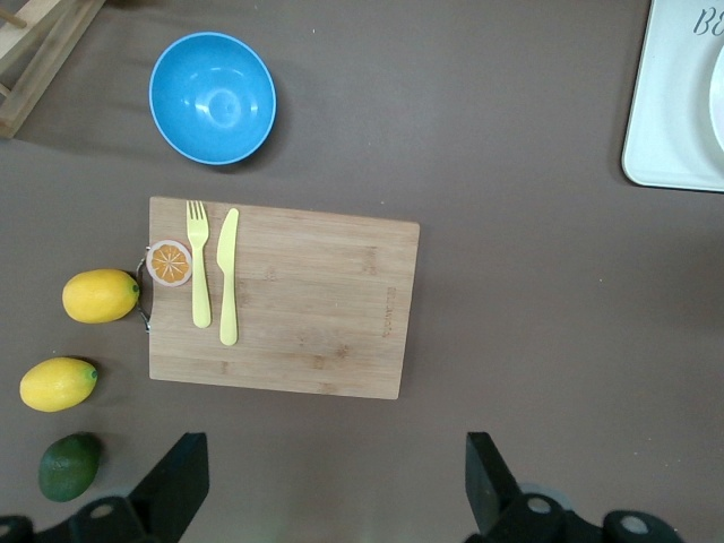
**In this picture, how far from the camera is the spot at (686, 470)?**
64.0 centimeters

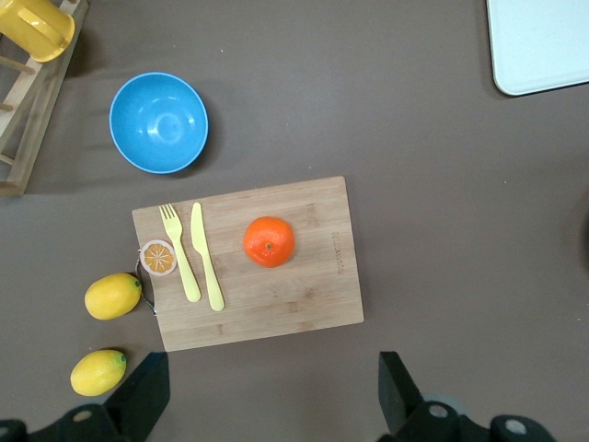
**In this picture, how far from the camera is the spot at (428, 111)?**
53.8 centimeters

